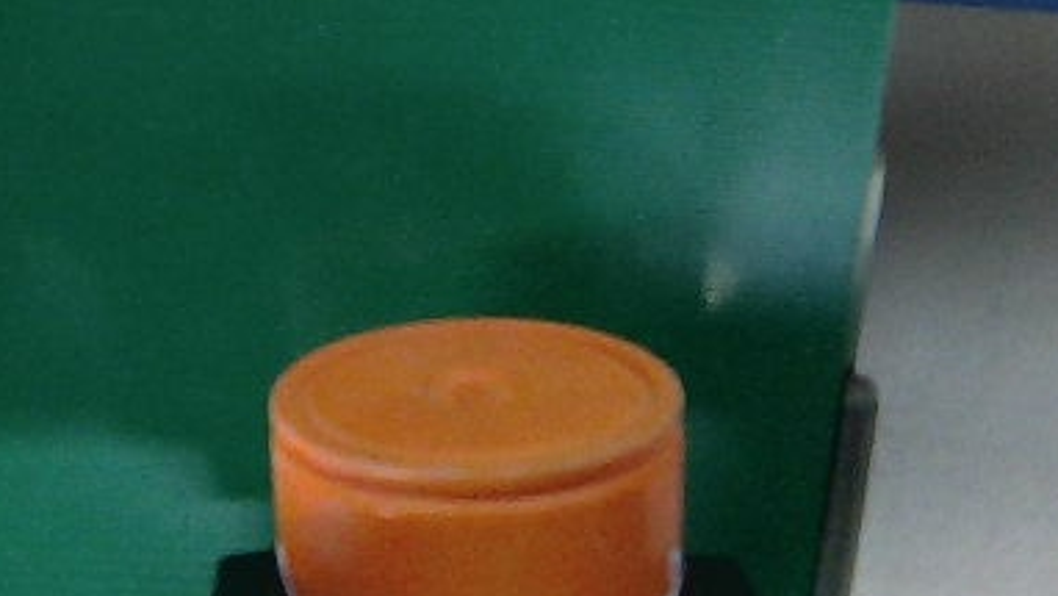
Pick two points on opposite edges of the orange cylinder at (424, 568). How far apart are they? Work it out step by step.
Real span: about 4.4 cm
Edges: (283, 568), (679, 568)
Span in the image = 679 - 283 = 396 px
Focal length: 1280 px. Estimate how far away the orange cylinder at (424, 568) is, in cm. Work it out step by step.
Distance = focal length * real span / span in the image = 1280 * 4.4 / 396 = 14.2 cm
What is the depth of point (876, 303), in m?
0.262
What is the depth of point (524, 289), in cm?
18.1
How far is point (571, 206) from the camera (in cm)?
17.9
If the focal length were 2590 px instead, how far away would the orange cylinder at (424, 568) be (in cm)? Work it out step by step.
Distance = focal length * real span / span in the image = 2590 * 4.4 / 396 = 28.8 cm
